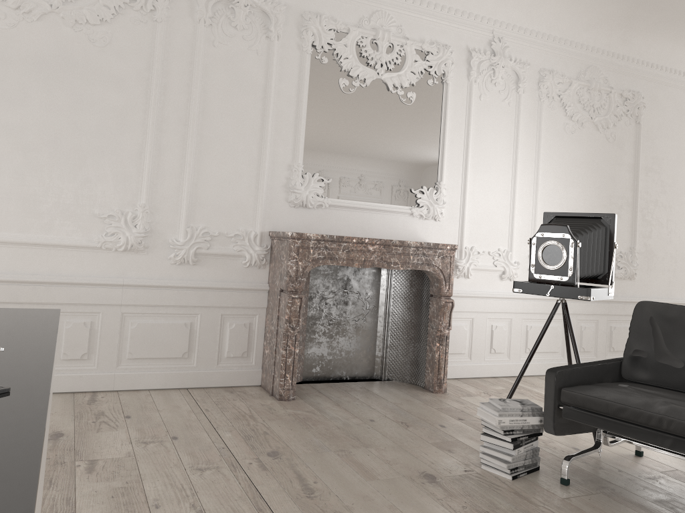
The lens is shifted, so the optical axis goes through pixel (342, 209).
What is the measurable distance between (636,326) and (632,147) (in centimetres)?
355

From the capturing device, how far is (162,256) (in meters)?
4.45

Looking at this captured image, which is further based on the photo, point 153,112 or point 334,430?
point 153,112

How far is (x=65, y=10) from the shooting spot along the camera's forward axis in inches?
165

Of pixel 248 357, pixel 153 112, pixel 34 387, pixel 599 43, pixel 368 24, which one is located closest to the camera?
pixel 34 387

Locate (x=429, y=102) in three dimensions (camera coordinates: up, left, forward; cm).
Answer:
(99, -81, 547)

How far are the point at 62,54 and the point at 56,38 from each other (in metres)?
0.12

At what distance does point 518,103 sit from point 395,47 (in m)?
1.46

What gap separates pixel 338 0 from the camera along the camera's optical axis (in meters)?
5.09

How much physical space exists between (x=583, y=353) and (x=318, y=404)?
329 centimetres

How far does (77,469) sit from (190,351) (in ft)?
5.45

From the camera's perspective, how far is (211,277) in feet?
15.1

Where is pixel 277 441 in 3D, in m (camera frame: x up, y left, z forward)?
(-1.36, 0.38, 3.47)

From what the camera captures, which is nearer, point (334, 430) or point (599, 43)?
point (334, 430)

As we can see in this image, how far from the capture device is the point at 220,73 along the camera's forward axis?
466 centimetres

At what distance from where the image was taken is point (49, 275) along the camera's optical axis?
4126 mm

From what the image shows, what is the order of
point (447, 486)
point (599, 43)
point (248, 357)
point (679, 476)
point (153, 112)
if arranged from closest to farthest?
1. point (447, 486)
2. point (679, 476)
3. point (153, 112)
4. point (248, 357)
5. point (599, 43)

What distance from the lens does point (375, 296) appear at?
531 centimetres

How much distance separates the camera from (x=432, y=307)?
16.5ft

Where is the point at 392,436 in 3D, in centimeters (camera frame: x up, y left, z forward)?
(-143, -31, 370)

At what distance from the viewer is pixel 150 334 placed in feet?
14.4

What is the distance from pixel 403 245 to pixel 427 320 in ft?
2.49

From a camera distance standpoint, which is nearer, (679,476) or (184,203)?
(679,476)
